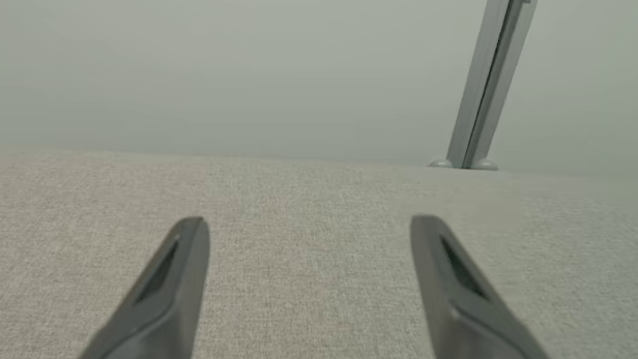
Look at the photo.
Which is closest to the camera between the surface at x=129, y=128 and the surface at x=602, y=202?
Going with the surface at x=602, y=202.

Give me the depth of the surface at x=211, y=17. Give it in m. A rough figure will do.
About 0.64 meters.

What's the depth to the surface at x=313, y=168 (m)? A rough figure will do.
0.41 meters, roughly.

Which is at less depth: the surface at x=225, y=61 or the surface at x=77, y=291?
Pretty sure it's the surface at x=77, y=291.

What depth does the camera see the surface at x=54, y=92 at (m)? A rough figure will do.
0.66 meters from the camera.

Using depth, how far is the surface at x=77, y=291 from the surface at x=129, y=128 (m)? A rough figure will do.
Just about 0.48 meters.

